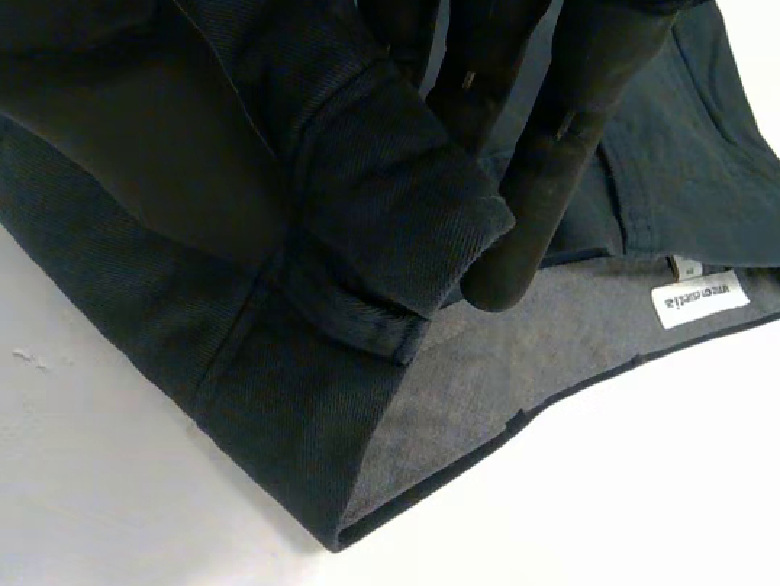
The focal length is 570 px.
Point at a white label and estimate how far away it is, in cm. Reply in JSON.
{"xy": [699, 302], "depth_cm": 25.1}
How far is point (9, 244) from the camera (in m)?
0.123
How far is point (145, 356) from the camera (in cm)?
11.6
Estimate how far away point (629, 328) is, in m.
0.220
